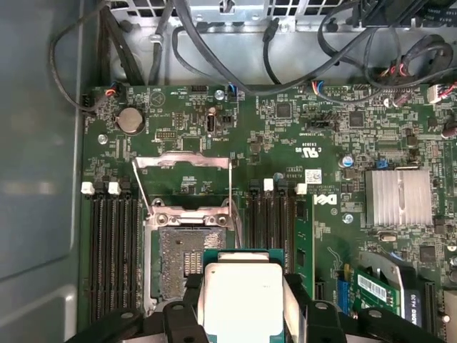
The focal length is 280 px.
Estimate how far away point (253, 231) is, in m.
0.218
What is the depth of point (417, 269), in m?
0.217
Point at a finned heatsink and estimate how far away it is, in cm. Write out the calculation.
Position in the image: (398, 196)
Opposite edges: (366, 198), (431, 196)
Size in the image = √((431 - 366)² + (198 - 196)²) = 65 px
Actual size ≈ 4.6 cm
Distance from the camera = focal length × actual size / size in the image = 280 × 4.6 / 65 = 19.8 cm
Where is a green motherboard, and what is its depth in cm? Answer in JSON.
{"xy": [307, 136], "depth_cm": 22.6}
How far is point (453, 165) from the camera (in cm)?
22.2
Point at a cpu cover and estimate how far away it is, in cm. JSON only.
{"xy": [183, 157], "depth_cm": 22.6}
